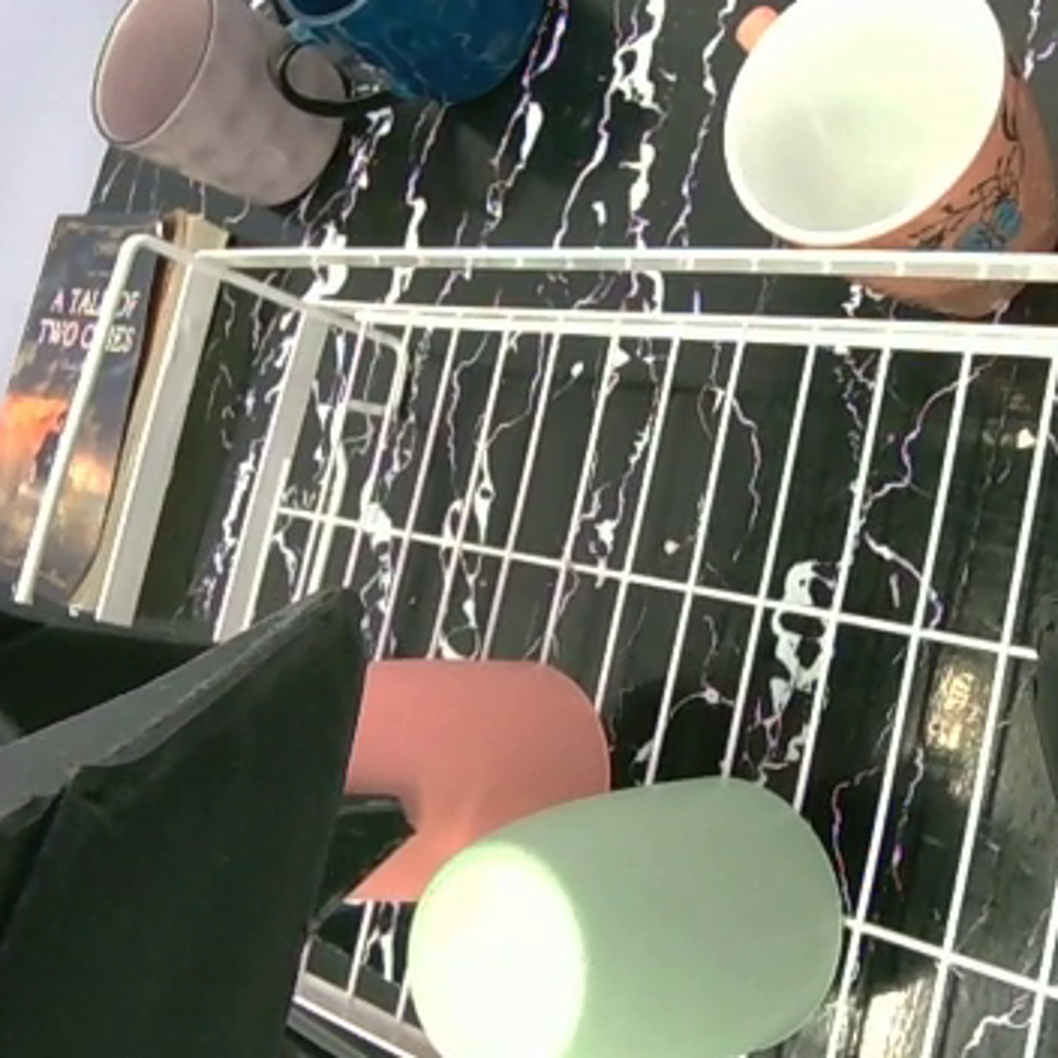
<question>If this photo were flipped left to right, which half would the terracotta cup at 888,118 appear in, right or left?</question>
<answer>left</answer>
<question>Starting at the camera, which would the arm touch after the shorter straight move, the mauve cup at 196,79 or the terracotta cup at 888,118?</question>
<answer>the terracotta cup</answer>
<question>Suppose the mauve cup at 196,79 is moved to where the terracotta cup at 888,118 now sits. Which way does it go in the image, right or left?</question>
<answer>right</answer>
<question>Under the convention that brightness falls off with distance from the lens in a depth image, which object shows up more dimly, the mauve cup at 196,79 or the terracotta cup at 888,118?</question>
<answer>the mauve cup</answer>
